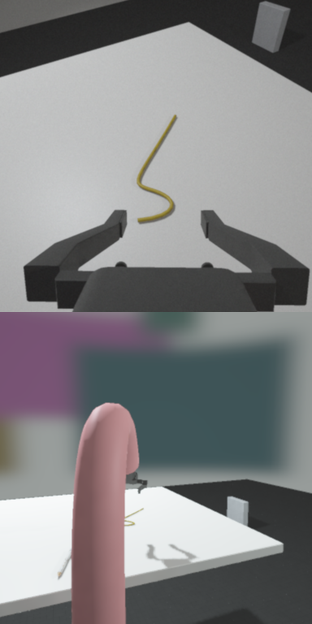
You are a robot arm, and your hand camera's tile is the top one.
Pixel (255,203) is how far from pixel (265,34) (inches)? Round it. 99 inches.
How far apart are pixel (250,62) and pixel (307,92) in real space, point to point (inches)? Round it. 7 inches.
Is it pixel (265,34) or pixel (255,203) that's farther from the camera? Pixel (265,34).
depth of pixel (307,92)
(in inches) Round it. 18 inches.
